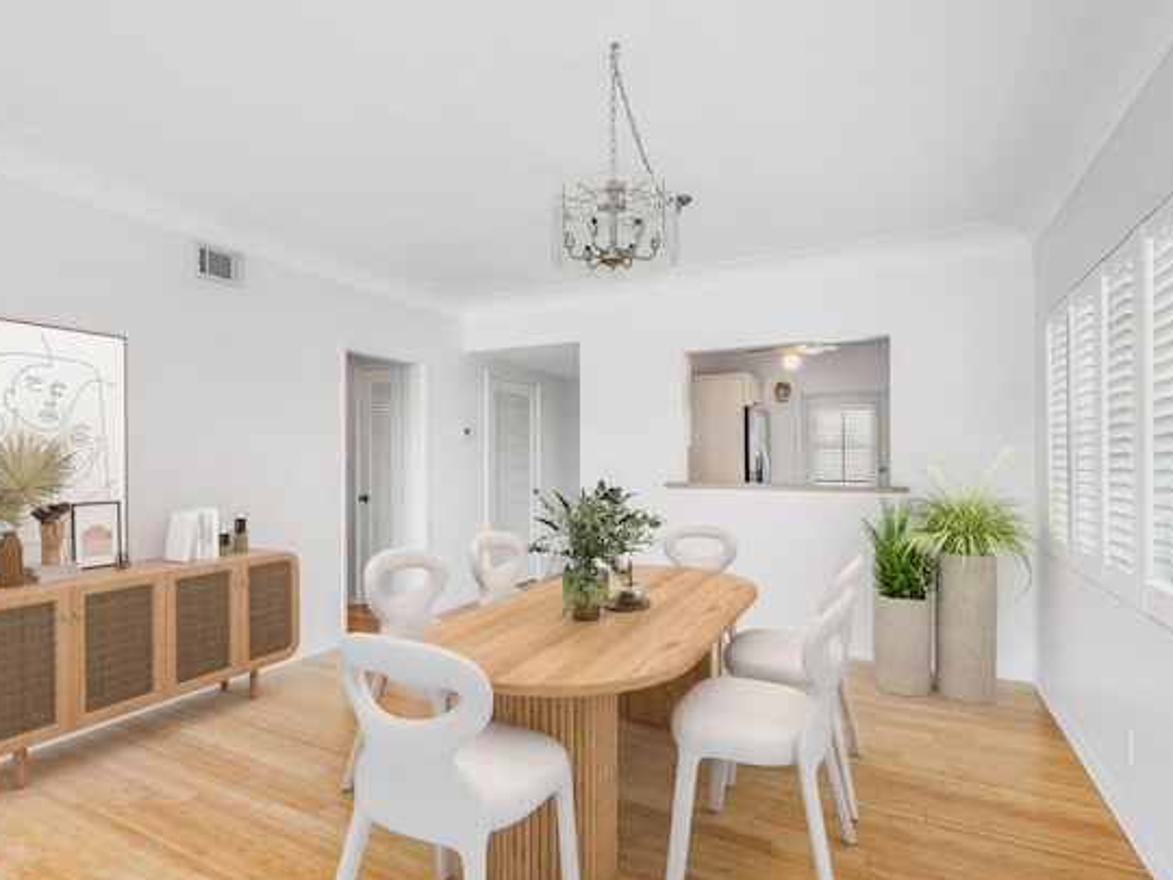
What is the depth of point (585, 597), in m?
2.332
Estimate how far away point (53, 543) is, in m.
2.852
